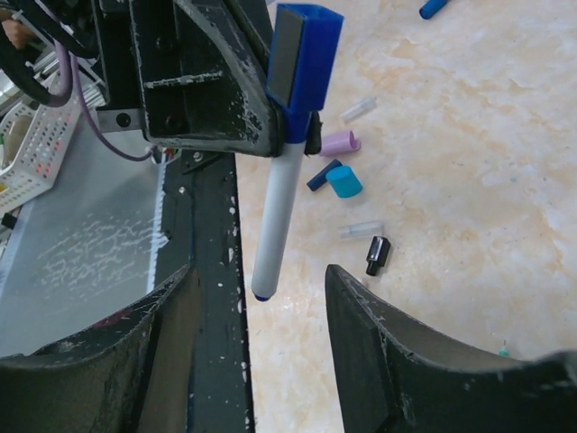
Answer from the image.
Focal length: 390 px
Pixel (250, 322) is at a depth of 369 millimeters.
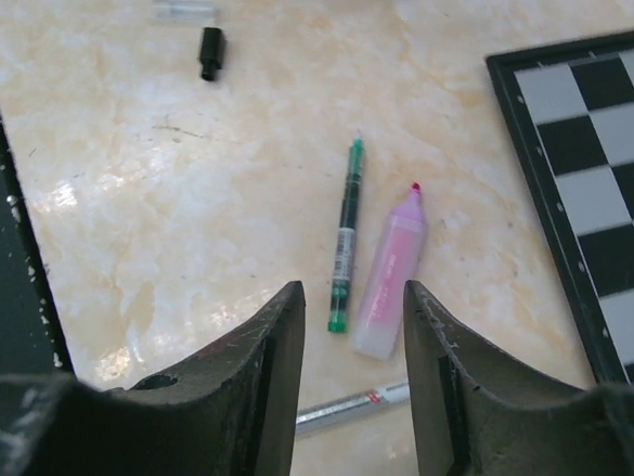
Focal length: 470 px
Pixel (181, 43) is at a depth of 316 millimeters.
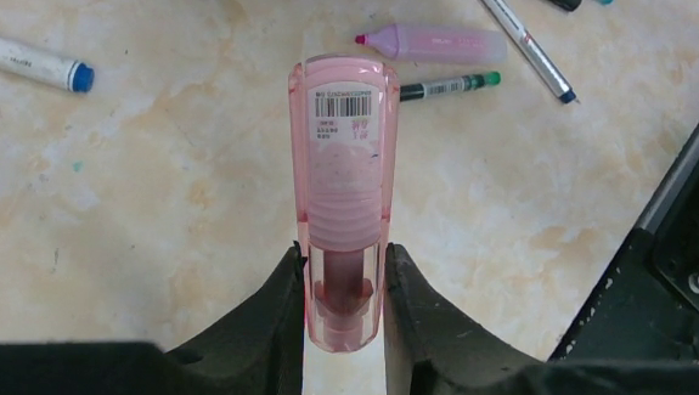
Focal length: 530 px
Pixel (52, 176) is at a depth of 254 millimeters.
